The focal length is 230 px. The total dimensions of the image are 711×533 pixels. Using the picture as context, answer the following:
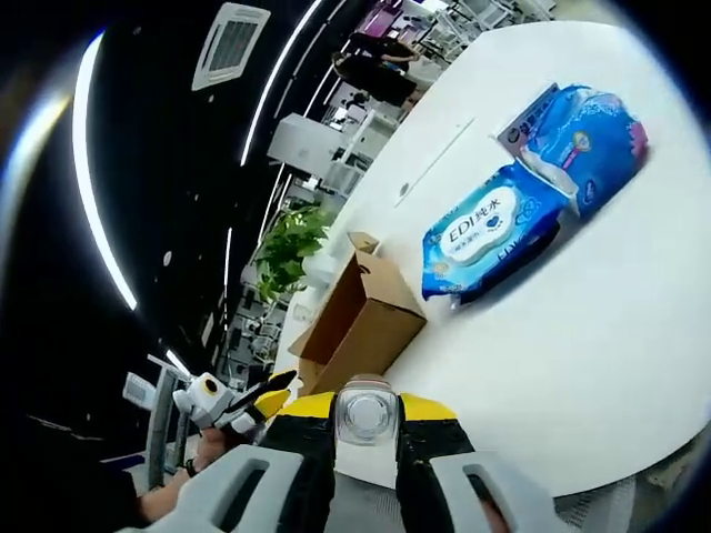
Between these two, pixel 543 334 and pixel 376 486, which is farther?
pixel 376 486

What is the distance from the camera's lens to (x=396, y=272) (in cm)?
40.4

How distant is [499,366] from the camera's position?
182 mm

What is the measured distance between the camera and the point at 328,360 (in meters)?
0.519

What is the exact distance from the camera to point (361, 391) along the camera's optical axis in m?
0.102

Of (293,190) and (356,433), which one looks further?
(293,190)

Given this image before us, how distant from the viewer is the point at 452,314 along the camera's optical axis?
0.876 ft

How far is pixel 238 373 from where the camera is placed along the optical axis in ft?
16.145

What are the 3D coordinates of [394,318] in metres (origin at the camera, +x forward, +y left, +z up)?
(0.293, -0.037, -0.042)

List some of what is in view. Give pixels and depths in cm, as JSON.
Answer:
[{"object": "slim white bottle", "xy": [364, 415], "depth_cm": 9.5}]

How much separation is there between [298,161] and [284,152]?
1.321 feet

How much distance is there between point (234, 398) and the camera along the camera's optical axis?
0.303m

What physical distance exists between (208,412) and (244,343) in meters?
5.797

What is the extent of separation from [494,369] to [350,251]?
2.132ft

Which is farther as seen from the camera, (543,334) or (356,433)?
(543,334)

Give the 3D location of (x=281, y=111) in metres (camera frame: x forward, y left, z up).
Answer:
(4.040, 1.933, 3.977)

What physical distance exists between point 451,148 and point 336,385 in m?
0.499

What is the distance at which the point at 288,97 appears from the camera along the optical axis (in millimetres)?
3874
